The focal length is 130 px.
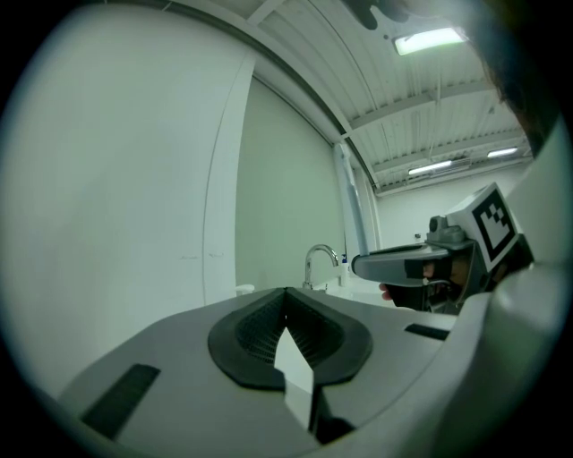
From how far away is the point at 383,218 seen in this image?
12.079 ft

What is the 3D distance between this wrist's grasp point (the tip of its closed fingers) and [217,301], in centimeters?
32.2

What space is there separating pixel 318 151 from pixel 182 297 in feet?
5.279

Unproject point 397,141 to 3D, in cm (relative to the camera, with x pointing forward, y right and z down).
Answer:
(186.0, 209.0, -159.4)

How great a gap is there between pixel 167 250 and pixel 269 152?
0.773 m

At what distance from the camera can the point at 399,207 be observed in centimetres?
337.6

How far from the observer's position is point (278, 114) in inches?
37.18

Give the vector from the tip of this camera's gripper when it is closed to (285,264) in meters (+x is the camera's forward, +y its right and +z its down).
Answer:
(0.640, -0.012, 0.164)

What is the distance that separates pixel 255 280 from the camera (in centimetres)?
59.5

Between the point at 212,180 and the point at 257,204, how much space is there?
32.0 cm

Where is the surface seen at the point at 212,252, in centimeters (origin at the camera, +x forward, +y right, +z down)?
(33.4, -19.7, 7.2)

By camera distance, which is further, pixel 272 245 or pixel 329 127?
pixel 329 127

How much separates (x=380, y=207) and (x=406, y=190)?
0.986 m

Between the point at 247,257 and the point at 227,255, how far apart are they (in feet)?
0.743

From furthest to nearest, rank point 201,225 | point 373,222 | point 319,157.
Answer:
point 373,222
point 319,157
point 201,225

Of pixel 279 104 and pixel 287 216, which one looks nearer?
pixel 287 216

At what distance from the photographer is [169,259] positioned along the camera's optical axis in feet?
0.835

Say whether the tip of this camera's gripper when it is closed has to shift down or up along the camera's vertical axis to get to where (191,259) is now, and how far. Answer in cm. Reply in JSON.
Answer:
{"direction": "down", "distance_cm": 3.1}

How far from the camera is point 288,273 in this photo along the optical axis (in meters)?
0.763

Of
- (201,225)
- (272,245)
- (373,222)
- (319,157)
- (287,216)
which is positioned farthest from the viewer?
(373,222)

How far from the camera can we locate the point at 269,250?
685 millimetres

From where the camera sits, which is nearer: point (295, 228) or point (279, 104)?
point (295, 228)

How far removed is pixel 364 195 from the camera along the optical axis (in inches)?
88.79

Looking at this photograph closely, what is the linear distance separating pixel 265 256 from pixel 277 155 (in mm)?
663

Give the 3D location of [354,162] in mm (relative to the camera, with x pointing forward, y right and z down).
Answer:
(2216, 1266, -1190)

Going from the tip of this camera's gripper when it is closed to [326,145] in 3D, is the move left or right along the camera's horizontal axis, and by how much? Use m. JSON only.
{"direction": "right", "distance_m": 0.533}

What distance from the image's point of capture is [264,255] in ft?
2.154
